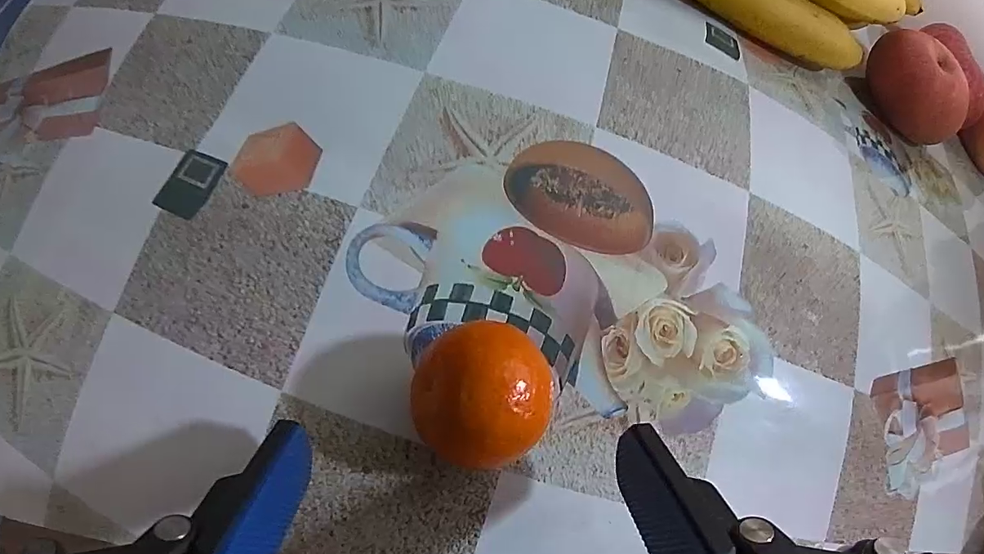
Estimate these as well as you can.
Prompt: For the small orange located at (480, 389), is its width over 75mm? Yes or no?
Response: no

Prompt: Looking at this photo, what's the depth of the small orange located at (480, 389)?
Response: 109mm, roughly.

